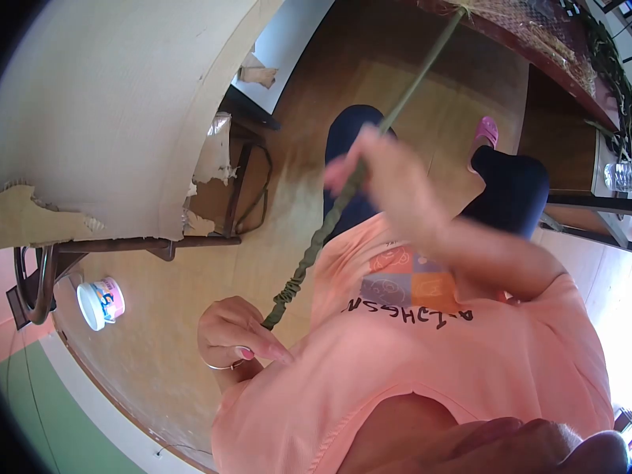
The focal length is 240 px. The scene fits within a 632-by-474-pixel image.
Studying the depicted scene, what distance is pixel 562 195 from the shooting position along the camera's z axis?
15.71 inches

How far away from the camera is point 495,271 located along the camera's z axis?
19.0 cm

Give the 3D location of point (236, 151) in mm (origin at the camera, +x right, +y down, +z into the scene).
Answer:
(-275, -289, 763)

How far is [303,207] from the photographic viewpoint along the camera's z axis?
0.90 metres

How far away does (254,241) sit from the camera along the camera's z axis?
3.114ft

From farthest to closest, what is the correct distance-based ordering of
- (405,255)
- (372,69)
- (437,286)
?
1. (372,69)
2. (405,255)
3. (437,286)

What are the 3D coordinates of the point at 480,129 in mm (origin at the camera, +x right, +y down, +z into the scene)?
(587, -396, 664)

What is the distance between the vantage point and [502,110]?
0.66m

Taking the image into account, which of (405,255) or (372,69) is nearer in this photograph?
(405,255)

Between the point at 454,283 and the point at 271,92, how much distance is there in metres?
0.70

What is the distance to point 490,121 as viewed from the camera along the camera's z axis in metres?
0.67

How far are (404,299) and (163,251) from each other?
1.878 feet

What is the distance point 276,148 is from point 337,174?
2.329 ft

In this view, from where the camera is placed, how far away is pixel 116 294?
1217 mm

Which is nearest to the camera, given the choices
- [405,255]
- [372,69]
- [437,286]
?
[437,286]

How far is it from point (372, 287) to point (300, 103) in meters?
0.78

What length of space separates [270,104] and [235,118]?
0.15 meters

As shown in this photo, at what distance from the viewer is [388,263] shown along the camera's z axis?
30.6 cm

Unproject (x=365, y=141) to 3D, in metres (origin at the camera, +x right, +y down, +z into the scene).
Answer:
(0.044, -0.089, 0.210)

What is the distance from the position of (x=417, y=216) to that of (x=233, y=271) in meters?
0.92

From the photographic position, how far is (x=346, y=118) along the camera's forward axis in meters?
0.42
